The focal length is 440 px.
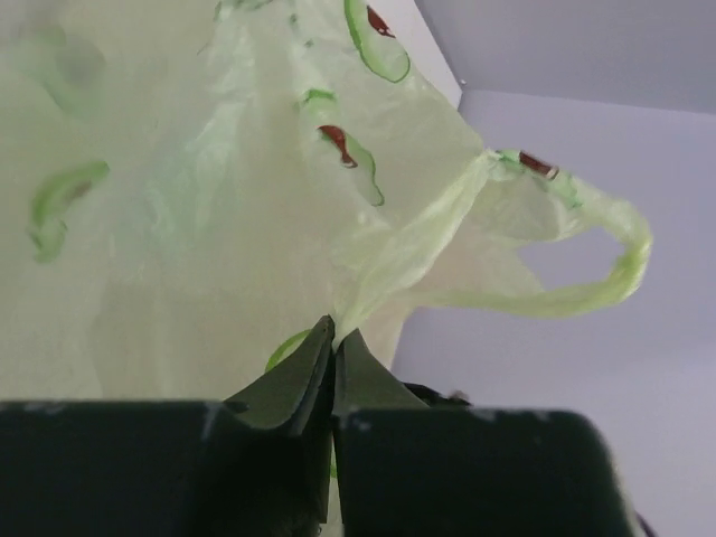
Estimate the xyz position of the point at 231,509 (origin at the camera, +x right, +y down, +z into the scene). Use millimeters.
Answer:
(-11, 21, 38)

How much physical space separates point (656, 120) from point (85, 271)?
97.5cm

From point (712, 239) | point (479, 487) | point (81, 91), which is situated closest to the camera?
point (479, 487)

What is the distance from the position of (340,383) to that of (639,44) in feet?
2.522

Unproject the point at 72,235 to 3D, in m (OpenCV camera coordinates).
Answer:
(-0.195, -0.026, 0.299)

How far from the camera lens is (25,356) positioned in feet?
0.922

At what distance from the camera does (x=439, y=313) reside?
1.022 metres

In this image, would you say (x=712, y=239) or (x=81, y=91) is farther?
(x=712, y=239)

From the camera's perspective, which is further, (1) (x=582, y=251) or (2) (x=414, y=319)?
(2) (x=414, y=319)

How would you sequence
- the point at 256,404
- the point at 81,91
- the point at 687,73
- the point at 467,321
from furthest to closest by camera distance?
the point at 467,321 → the point at 687,73 → the point at 81,91 → the point at 256,404

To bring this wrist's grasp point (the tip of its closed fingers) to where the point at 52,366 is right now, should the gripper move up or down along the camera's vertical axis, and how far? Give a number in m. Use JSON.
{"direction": "down", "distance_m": 0.048}

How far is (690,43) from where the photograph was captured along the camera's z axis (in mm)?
602

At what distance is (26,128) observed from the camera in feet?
0.827

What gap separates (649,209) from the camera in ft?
2.751

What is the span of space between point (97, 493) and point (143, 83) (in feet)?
1.149

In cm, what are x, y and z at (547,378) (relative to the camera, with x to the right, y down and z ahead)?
(40.3, 22.1, 91.9)

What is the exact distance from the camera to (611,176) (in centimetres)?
86.6

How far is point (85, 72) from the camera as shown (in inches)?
10.95

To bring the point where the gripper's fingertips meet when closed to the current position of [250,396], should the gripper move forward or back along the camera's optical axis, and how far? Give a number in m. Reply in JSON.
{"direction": "back", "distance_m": 0.069}

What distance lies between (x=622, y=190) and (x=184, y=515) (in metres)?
1.004

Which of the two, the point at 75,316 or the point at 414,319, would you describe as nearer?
the point at 75,316

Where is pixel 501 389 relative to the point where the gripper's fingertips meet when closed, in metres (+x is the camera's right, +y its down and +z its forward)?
(0.326, 0.238, 0.814)

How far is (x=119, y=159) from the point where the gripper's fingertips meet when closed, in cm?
25.5

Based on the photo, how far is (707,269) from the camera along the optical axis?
79.3cm

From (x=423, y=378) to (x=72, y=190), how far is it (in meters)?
0.878

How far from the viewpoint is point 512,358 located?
952 mm

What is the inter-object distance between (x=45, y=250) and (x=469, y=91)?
3.025 feet
